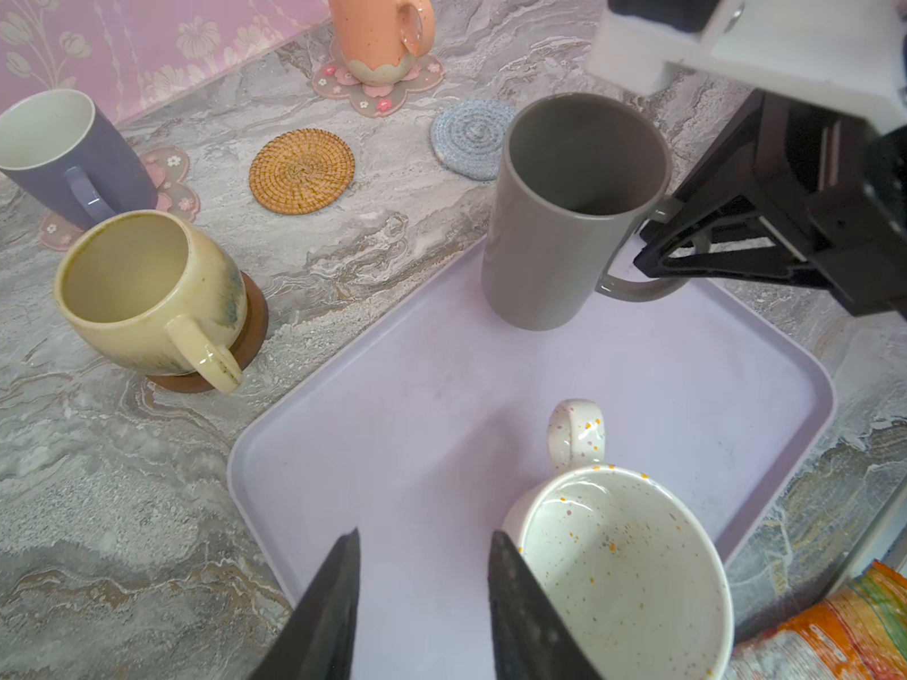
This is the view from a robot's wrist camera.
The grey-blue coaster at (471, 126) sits 40.7 cm from the gripper's fingertips.
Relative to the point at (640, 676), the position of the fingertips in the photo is higher.
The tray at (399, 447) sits 18.9 cm from the gripper's fingertips.
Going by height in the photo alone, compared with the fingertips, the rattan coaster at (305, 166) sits higher.
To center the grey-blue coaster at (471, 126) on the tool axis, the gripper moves 5.0 cm to the right and 8.9 cm up.
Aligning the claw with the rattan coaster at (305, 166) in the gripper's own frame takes 12.2 cm to the left and 5.5 cm up.
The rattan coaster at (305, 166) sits 38.6 cm from the gripper's fingertips.
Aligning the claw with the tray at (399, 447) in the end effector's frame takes 1.8 cm to the left and 10.9 cm down.
